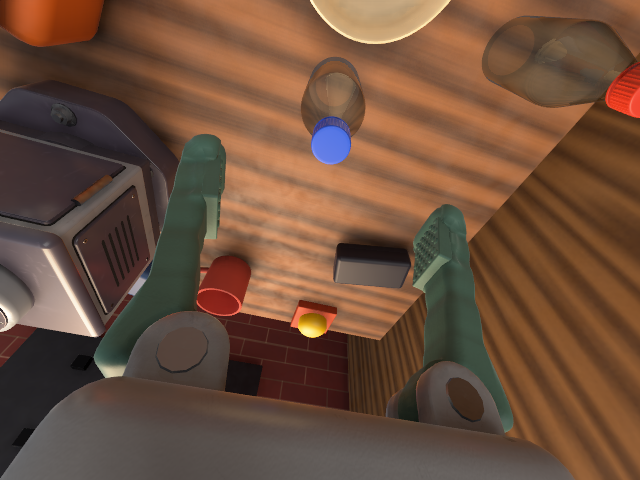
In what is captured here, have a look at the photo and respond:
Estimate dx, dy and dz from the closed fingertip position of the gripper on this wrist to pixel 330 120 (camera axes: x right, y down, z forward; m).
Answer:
(0.002, -0.060, 0.049)

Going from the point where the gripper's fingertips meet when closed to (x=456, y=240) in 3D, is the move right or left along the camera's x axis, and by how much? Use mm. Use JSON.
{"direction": "right", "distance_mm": 55}

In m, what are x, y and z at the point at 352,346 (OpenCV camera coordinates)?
(0.170, 0.558, 1.396)

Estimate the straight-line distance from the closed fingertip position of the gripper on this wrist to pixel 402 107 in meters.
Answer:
0.261

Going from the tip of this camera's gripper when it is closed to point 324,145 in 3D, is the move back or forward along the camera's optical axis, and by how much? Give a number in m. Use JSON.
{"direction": "forward", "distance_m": 0.051}

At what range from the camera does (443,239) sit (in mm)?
113

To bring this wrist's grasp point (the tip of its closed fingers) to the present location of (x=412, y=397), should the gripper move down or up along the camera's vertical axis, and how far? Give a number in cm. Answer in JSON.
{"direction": "down", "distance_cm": 6.2}

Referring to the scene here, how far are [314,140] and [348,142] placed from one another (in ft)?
0.076

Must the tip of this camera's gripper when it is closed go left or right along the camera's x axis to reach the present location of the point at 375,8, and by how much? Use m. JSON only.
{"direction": "right", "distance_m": 0.049}

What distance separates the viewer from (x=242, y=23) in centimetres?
28.4

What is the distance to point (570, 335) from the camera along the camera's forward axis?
0.442 m

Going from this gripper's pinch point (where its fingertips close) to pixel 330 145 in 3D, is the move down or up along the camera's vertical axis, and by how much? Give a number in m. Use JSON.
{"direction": "up", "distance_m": 0.043}

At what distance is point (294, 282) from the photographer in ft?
1.860

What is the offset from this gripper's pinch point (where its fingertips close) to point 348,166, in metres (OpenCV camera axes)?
(0.036, -0.084, 0.252)

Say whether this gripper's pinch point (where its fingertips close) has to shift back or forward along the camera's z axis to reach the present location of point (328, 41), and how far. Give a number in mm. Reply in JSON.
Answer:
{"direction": "forward", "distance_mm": 157}

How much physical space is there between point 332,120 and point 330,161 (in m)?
0.027

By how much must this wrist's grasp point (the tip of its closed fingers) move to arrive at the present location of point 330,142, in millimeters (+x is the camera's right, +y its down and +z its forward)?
(2, -45, 49)

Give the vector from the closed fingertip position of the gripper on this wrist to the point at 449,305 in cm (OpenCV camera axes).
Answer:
(3.9, 4.4, -4.4)

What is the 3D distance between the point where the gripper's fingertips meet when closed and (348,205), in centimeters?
30.1

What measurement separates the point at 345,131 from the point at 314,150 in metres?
0.025
